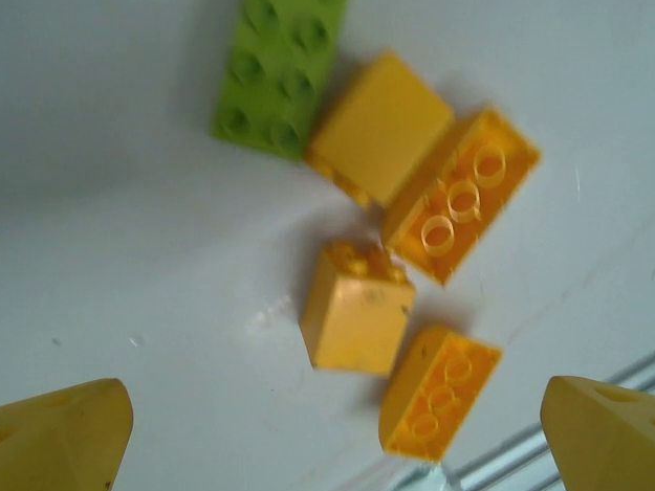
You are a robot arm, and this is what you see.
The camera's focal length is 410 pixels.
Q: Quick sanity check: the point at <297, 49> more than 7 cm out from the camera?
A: yes
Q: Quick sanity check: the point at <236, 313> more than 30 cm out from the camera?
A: no
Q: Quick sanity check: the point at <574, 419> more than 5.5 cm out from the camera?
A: yes
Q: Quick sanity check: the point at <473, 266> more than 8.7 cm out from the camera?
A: yes
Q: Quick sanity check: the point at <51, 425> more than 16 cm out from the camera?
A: no
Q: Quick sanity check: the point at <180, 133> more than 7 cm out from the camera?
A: yes
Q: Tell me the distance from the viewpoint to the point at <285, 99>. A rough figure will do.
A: 13 cm
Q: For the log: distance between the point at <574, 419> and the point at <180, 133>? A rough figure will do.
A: 14 cm
